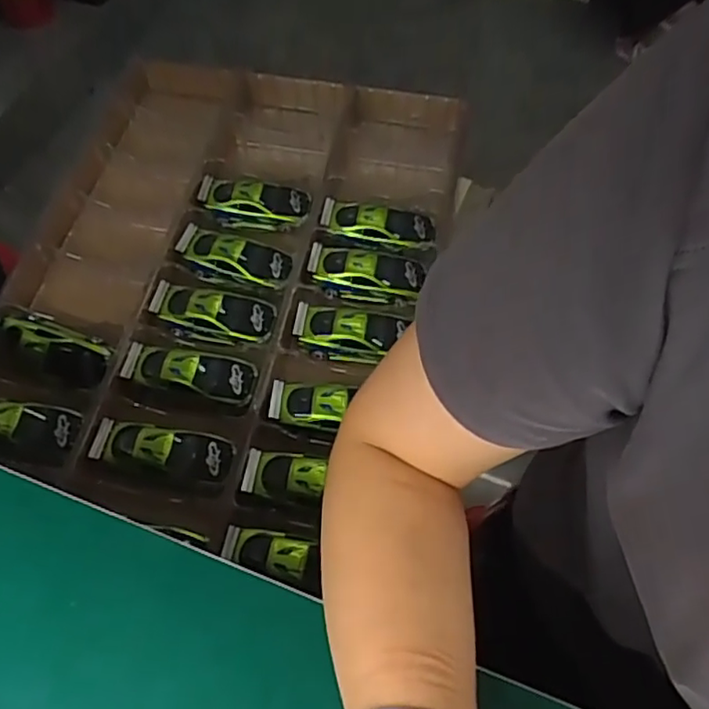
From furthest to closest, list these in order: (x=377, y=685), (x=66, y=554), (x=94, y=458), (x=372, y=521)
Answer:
(x=94, y=458), (x=66, y=554), (x=372, y=521), (x=377, y=685)

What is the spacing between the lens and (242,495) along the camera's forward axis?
1.809 ft

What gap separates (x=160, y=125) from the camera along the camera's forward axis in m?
0.806

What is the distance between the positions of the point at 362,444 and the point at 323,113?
0.631 meters

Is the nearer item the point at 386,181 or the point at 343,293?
the point at 343,293

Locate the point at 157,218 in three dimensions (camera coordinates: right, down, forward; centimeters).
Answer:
(-23.6, -16.3, 74.1)

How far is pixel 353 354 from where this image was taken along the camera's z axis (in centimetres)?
63.3

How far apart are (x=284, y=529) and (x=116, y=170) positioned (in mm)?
523

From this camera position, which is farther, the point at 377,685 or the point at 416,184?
the point at 416,184

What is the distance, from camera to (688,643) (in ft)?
0.777

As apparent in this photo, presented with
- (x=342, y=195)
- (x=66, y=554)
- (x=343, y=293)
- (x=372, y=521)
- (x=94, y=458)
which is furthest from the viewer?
(x=342, y=195)

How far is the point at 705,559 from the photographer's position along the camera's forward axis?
0.217 metres

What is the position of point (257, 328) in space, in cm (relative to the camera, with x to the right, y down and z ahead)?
(-10.2, -2.7, 64.5)

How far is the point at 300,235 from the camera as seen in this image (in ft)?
2.354

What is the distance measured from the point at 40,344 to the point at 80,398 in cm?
7.2

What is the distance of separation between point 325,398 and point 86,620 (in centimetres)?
31.1

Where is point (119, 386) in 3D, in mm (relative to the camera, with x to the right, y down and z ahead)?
(-228, 31, 599)

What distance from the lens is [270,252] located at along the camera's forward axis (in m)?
0.685

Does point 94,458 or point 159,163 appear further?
point 159,163

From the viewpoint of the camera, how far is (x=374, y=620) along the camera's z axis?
0.861ft

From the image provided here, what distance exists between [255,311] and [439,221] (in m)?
0.245

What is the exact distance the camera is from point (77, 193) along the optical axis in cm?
74.2

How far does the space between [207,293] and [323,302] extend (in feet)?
0.402
